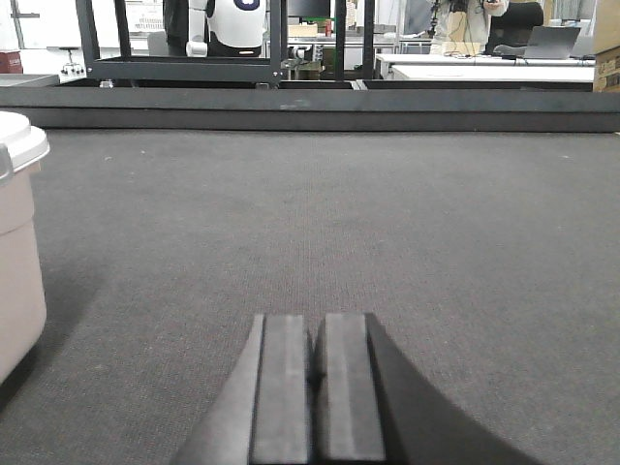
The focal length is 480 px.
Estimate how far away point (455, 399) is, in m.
0.306
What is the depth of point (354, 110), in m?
0.962
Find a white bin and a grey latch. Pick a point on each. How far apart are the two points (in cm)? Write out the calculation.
White bin: at (24, 145), depth: about 29.1 cm
Grey latch: at (7, 171), depth: about 26.6 cm
Difference in the image plane: about 1.9 cm
Depth difference = 29.1 - 26.6 = 2.5 cm
Straight-line distance = sqrt(difference in the image plane^2 + depth difference^2) = sqrt(1.9^2 + 2.5^2) = 3.1 cm
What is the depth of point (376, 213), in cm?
56.6
